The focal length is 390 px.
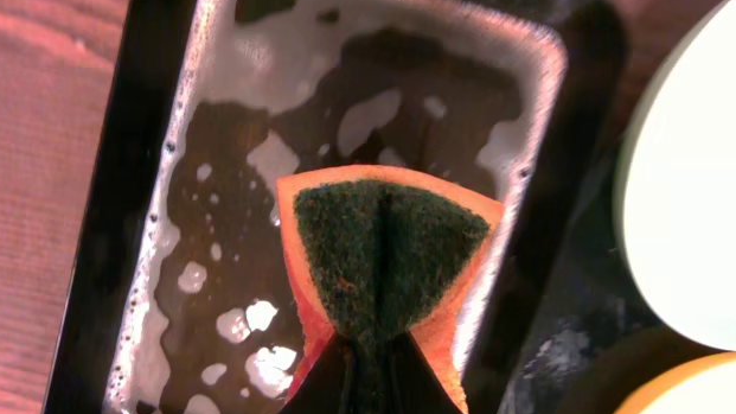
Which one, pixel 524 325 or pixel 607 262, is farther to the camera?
pixel 607 262

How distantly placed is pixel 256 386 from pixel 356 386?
145 mm

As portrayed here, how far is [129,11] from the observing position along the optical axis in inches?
5.48

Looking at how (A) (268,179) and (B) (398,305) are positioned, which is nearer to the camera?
(B) (398,305)

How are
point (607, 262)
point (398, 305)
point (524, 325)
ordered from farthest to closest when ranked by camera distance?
point (607, 262) → point (524, 325) → point (398, 305)

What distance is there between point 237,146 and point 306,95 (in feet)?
0.13

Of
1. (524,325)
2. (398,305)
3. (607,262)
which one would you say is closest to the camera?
(398,305)

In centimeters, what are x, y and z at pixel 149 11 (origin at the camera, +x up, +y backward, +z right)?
(7.7, -15.0, -8.5)

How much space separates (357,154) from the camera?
0.609ft

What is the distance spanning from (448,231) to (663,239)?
0.15 m

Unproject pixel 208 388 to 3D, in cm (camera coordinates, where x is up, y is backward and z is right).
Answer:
(-9.3, -19.6, -8.2)

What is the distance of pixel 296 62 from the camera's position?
179 mm

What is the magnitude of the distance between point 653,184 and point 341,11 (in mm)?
163

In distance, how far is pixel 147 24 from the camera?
15.0cm

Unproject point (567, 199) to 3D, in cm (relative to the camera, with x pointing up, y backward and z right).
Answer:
(0.3, -16.3, 8.5)

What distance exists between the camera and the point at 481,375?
0.629ft

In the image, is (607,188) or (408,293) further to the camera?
(607,188)

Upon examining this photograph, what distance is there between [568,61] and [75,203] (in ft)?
0.81

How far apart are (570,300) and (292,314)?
5.68 inches

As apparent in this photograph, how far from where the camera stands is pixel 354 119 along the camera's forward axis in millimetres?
184

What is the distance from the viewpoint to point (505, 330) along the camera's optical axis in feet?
0.60

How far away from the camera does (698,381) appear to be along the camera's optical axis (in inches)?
7.61

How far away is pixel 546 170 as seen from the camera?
181mm
